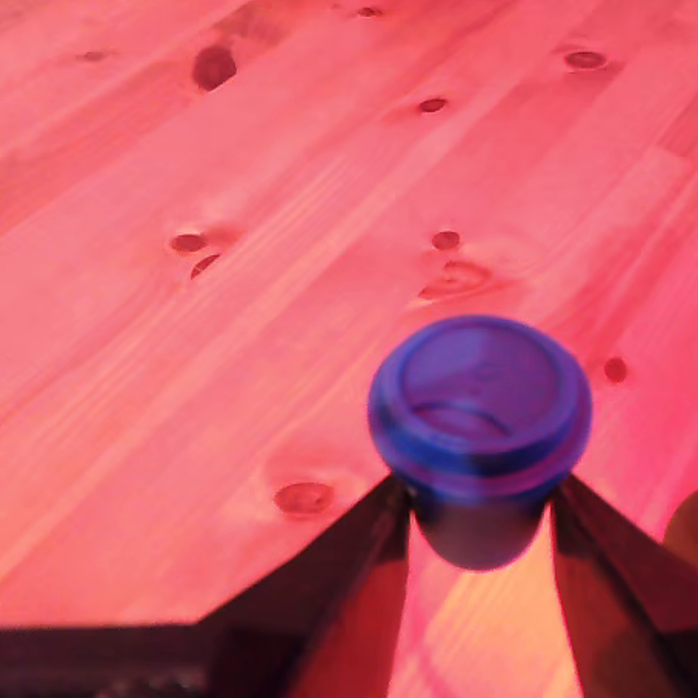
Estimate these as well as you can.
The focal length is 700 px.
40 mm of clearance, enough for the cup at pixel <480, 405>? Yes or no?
Yes.
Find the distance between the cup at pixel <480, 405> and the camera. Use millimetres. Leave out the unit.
98
